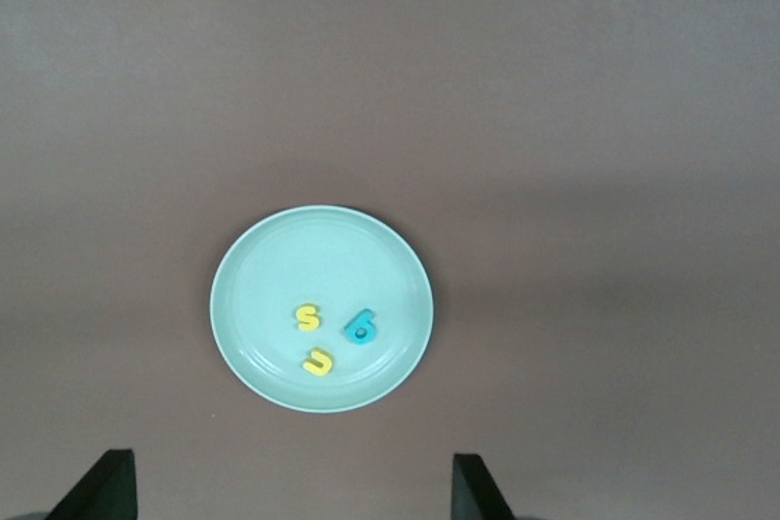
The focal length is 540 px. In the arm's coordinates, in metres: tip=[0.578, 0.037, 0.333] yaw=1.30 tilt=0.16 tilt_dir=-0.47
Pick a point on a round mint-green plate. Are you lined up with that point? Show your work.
Round mint-green plate: pixel (328, 258)
Spot straight below the gripper: (330, 234)
Error right in the image ≈ -0.002 m
Error up in the image ≈ -0.022 m
Image right, in the arm's axes = (cos(yaw), sin(yaw)) = (cos(1.30), sin(1.30)) = (0.267, 0.964)
Image up, in the arm's axes = (-sin(yaw), cos(yaw)) = (-0.964, 0.267)
Move = error right × image right + error up × image up = -0.002 × (0.267, 0.964) + (-0.022) × (-0.964, 0.267) = (0.021, -0.008) m
Target = tip + move = (0.578, 0.037) + (0.021, -0.008) = (0.599, 0.029) m
Distance to move = √(0.021² + (-0.008)²) = 0.022 m
Lined up (within 0.02 m)? 0.022 ≥ 0.02, so no
